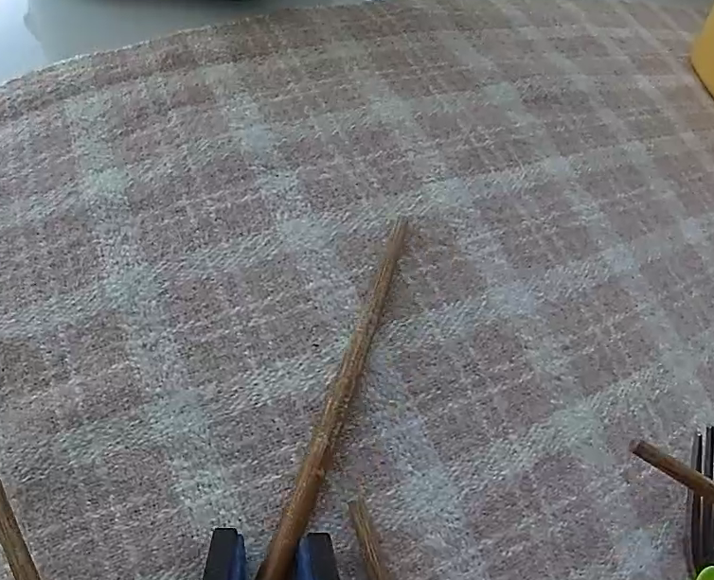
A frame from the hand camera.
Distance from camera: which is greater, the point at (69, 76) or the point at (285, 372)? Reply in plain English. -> My answer is the point at (69, 76).
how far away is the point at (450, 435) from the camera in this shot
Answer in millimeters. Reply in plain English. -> Maybe 140 millimetres.
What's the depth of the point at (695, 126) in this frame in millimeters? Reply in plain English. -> Depth: 243 millimetres.
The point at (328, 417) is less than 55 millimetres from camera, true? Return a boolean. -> False
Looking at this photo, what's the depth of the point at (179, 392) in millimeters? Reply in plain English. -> The depth is 133 millimetres.
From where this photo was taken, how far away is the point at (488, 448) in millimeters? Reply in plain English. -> The depth is 140 millimetres.
